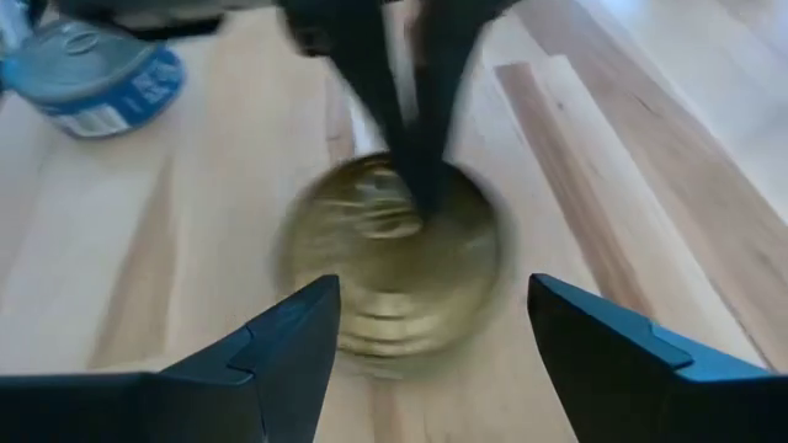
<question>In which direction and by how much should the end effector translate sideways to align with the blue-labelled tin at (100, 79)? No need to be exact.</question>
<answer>7 inches left.</answer>
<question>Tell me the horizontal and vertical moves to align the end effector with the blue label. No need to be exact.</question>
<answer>7 inches left / 1 inch up.</answer>
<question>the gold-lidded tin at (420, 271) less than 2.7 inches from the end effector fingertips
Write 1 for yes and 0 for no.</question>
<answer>1</answer>
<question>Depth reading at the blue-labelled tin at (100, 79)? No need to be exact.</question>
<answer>About 8 inches.</answer>
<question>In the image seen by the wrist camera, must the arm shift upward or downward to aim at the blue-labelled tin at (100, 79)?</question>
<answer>Up.</answer>
